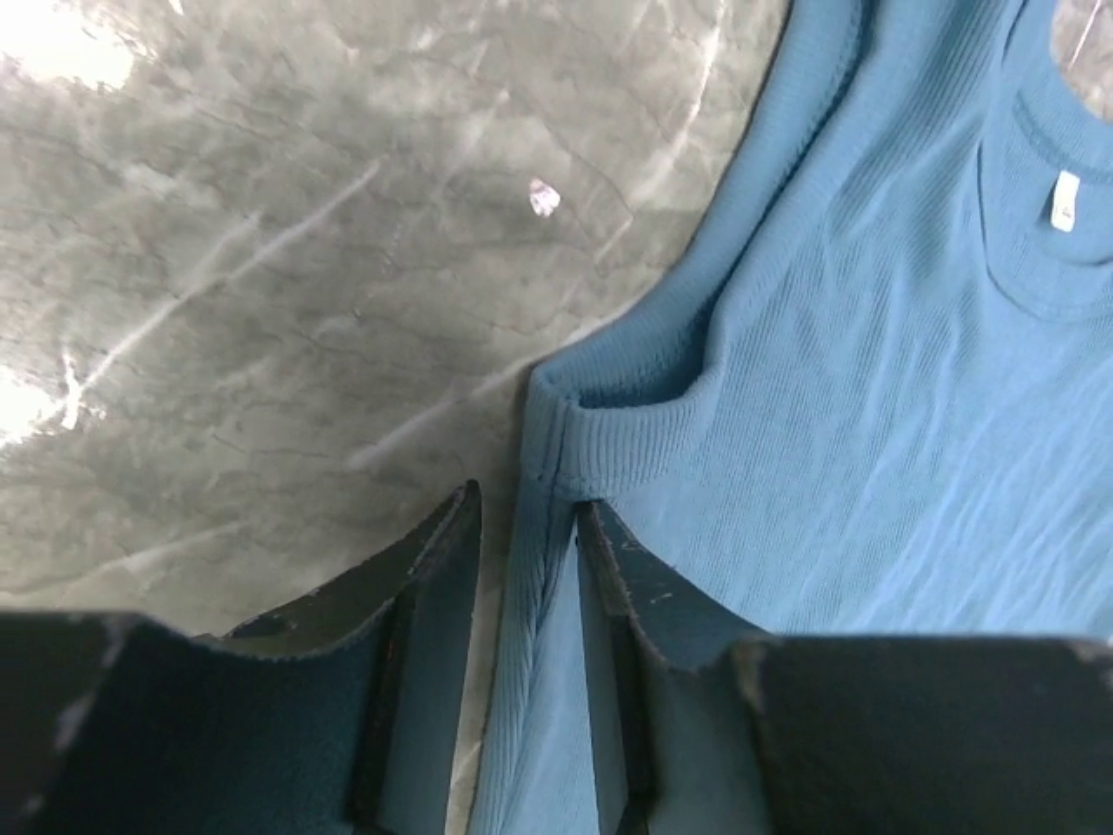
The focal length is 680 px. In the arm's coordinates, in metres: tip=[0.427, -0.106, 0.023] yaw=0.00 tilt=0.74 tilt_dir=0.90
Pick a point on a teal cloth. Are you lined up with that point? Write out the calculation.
Teal cloth: pixel (847, 418)
Where the gripper would land, going straight down: (516, 493)
Gap right in the image: about 0.109 m
Gap up in the image: about 0.001 m
Image right, in the arm's axes = (cos(yaw), sin(yaw)) = (cos(0.00), sin(0.00)) = (1.000, 0.000)
Image up, in the arm's axes = (-sin(yaw), cos(yaw)) = (0.000, 1.000)
Move = gap right * image right + gap up * image up = 0.109 * (1.000, 0.000) + 0.001 * (0.000, 1.000) = (0.109, 0.001) m
Target = tip + move = (0.427, -0.106) + (0.109, 0.001) = (0.536, -0.105) m
Length of the move = sqrt(0.109^2 + 0.001^2) = 0.109 m
Lined up (within 0.02 m)? 0.109 >= 0.02, so no
